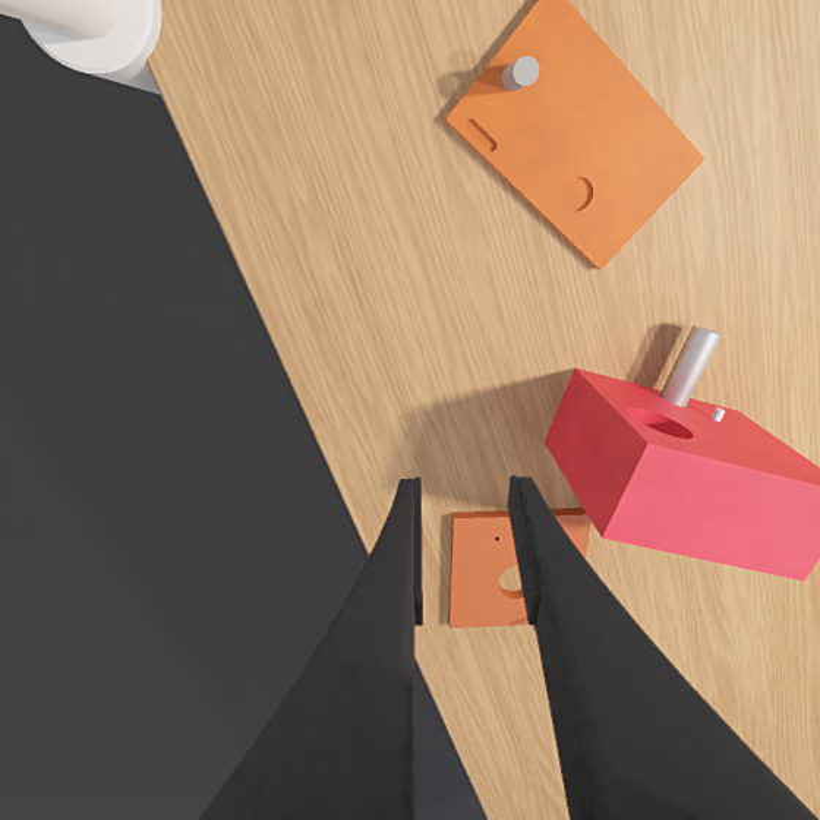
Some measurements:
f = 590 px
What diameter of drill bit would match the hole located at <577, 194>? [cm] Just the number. 2.6
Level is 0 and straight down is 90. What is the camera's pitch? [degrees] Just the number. 66
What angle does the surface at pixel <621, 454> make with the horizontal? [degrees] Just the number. 90
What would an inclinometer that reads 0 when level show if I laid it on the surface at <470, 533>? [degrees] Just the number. 0
